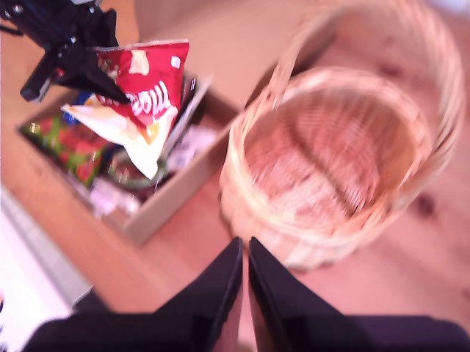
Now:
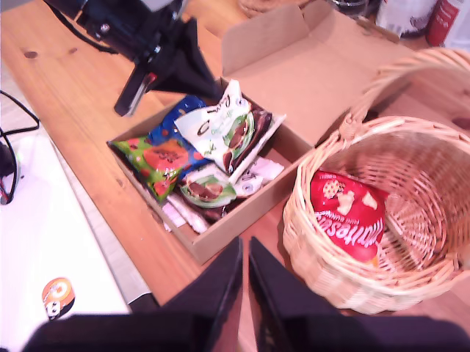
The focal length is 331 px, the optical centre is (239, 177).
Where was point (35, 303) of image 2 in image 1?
out of view
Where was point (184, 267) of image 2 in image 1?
[121, 254]
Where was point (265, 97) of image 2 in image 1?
[189, 57]
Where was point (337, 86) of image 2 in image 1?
[262, 42]
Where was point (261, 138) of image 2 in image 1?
[189, 105]
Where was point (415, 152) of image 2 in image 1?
[344, 104]
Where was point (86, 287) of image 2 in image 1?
[16, 291]
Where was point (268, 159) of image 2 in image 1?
[201, 125]
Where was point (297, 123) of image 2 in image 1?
[226, 83]
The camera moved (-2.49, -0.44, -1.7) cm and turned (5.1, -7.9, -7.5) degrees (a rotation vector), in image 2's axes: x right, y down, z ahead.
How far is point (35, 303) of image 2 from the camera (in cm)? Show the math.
Match in image 1: out of view, so can't triangulate
Depth by eye ≈ 38.9 cm
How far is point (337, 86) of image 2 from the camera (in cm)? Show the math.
Match in image 1: (262, 42)
Lens distortion: small
With the camera's turn undone = (262, 42) rotated by (-5.1, 7.9, 7.5) degrees = (323, 80)
Shift in x = 323 − 337 = -14 px
Pixels from centre = 323 − 239 = 84 px
Depth = (focal length × move right − pixels from centre × move ahead) ÷ shift = (331 × (-2.49) − 84 × (-1.7)) ÷ (-14) = (-824.19 − (-142.8)) ÷ (-14) = -681.39 ÷ (-14) = 48.7 cm
